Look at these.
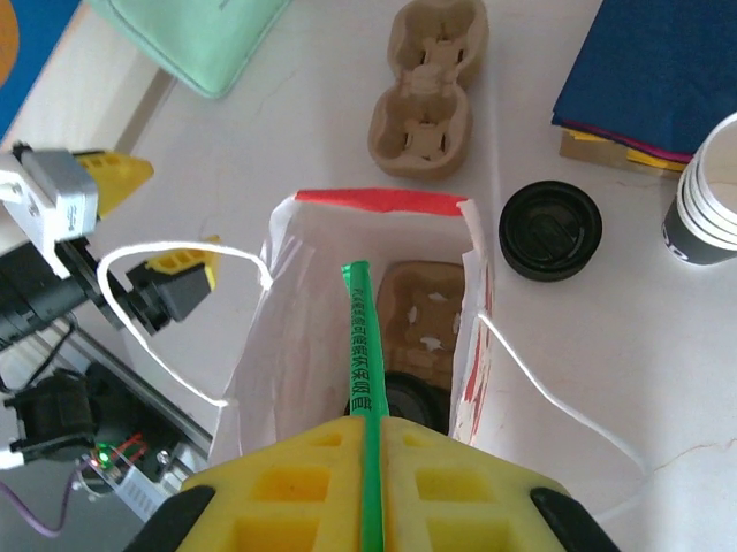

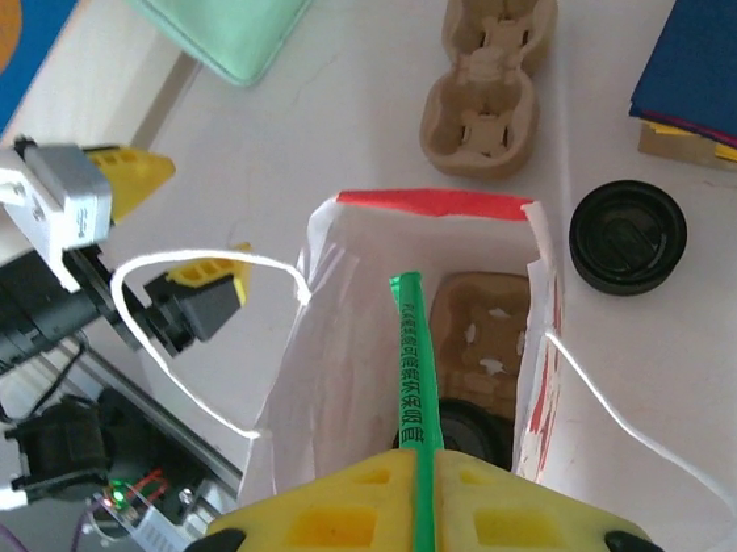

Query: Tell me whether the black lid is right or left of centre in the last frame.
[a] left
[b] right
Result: b
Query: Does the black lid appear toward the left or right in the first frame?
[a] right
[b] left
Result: a
